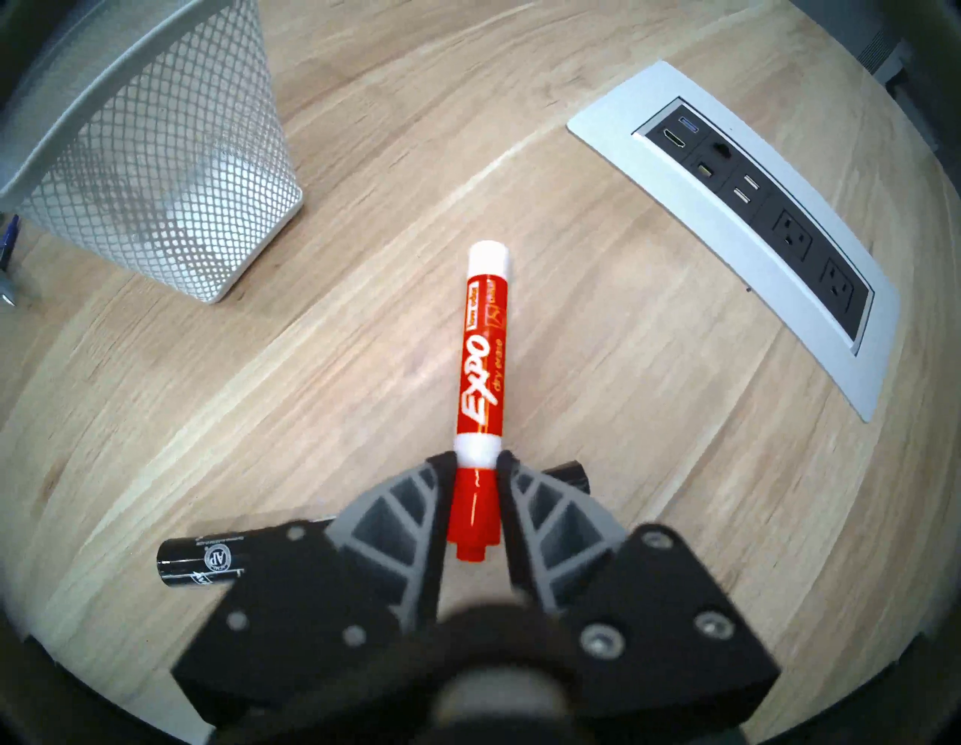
[request] For the cylindrical marker at pixel <475, 510>, is its width over 2.9 centimetres?
[reply] no
[request] camera to the cylindrical marker at pixel <475, 510> distance pls
(in centimeters) Roughly is fine.
[reply] 12 centimetres from the camera.
[request] What is the maximum extent of the cylindrical marker at pixel <475, 510>, in centimeters? Roughly is fine.
[reply] Estimated 12 centimetres.
